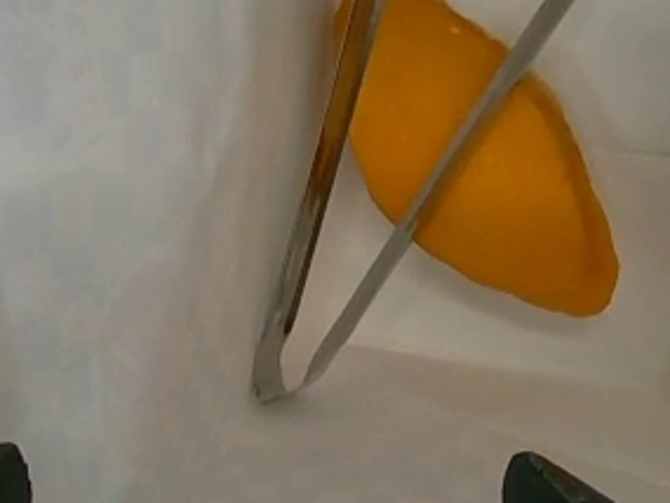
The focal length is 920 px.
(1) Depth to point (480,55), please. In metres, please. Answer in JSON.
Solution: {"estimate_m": 0.323}
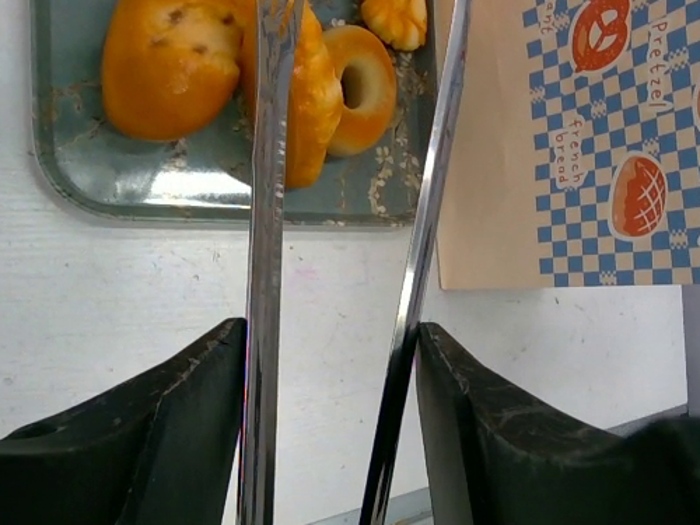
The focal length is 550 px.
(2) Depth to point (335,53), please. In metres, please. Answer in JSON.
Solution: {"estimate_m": 0.394}
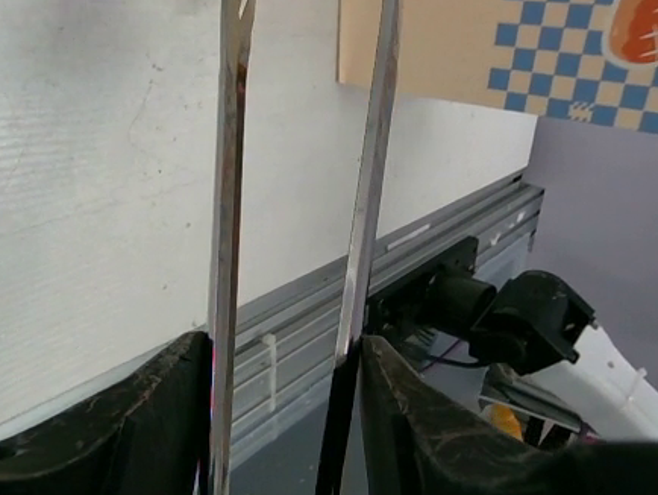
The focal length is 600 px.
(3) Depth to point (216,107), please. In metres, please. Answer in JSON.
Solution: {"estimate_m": 0.328}
